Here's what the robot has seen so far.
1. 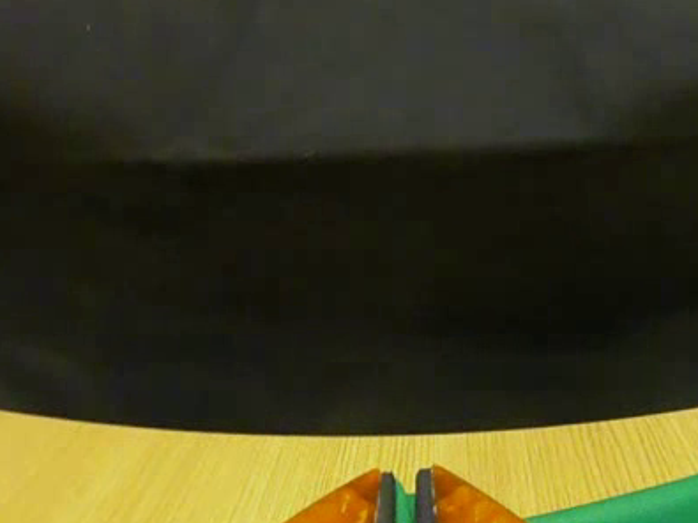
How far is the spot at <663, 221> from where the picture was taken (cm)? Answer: 30.0
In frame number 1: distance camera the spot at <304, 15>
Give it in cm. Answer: 28.2
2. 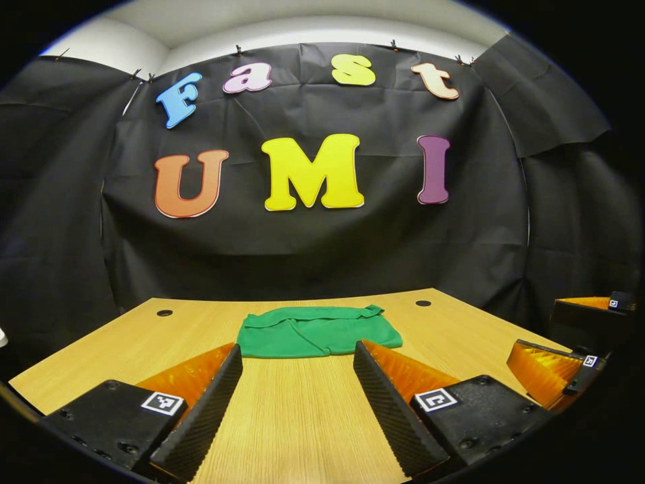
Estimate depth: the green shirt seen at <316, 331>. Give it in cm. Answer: 46.8
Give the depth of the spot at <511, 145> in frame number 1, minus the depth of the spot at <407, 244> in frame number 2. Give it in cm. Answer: -43.6
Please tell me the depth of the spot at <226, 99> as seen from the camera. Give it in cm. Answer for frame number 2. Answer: 61.3
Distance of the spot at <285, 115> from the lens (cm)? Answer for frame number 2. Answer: 64.0
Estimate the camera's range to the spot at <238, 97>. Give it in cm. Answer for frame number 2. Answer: 61.9
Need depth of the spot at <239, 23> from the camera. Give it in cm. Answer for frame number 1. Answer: 28.9
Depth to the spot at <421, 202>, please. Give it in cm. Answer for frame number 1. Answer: 32.2
